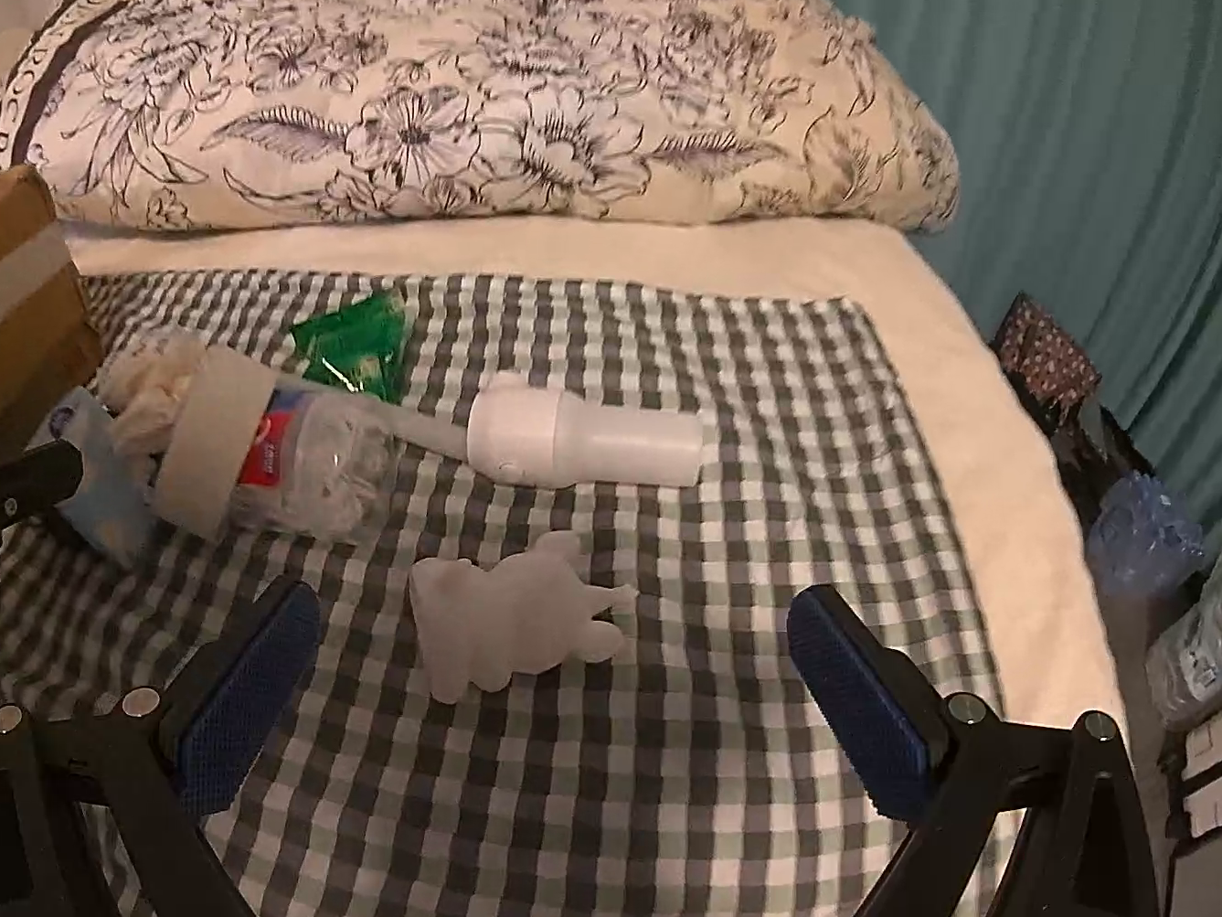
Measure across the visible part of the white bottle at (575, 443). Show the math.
True size ~ 10.0 cm
Endpoints: (468, 419), (701, 471)
Apparent size = sqrt((701 - 468)**2 + (471 - 419)**2) = 239 px
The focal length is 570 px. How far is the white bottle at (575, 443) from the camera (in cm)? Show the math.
Distance = focal length * true size / apparent size = 570 * 10.0 / 239 = 23.8 cm
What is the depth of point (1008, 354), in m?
1.243
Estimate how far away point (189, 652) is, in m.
0.180
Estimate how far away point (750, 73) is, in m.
0.409
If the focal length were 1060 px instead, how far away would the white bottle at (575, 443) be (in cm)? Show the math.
Distance = focal length * true size / apparent size = 1060 * 10.0 / 239 = 44.4 cm
